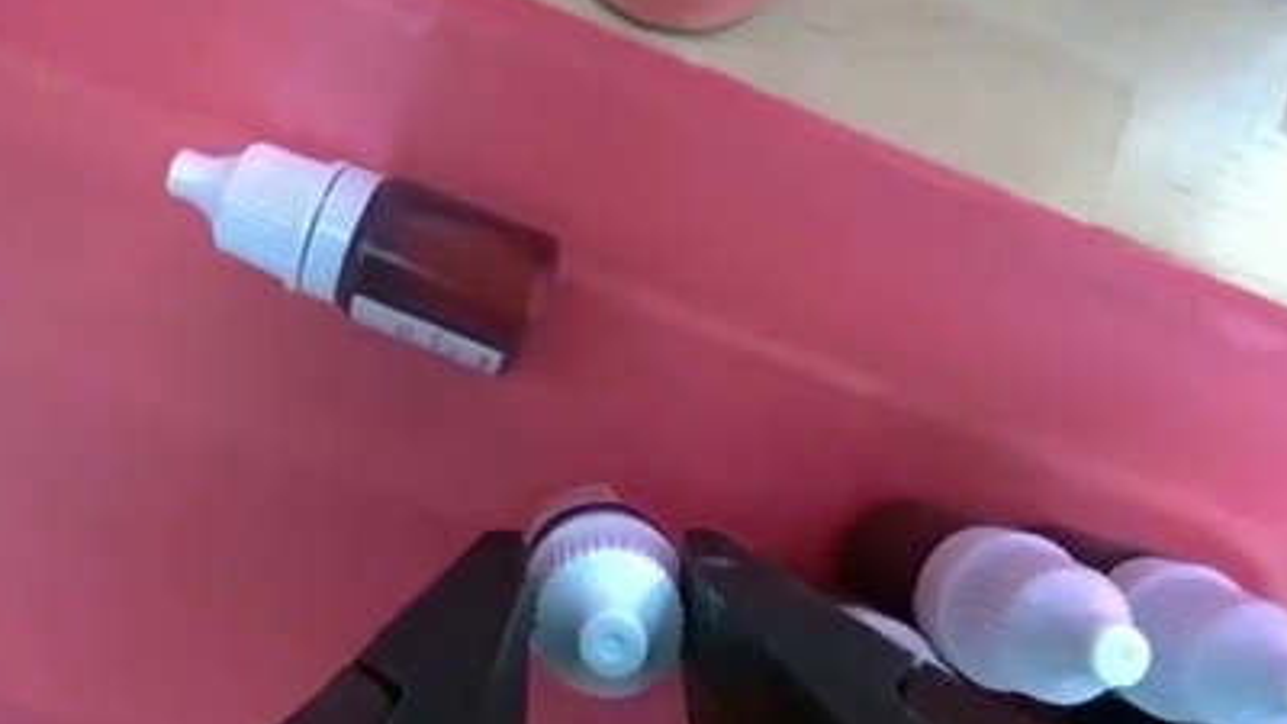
Measured against the stray bottle at (x=435, y=271), the white-capped bottle at (x=1243, y=677) falls to the right in the image.
In image terms, the vertical direction the stray bottle at (x=435, y=271) must move to reach the white-capped bottle at (x=1243, y=677) is down.
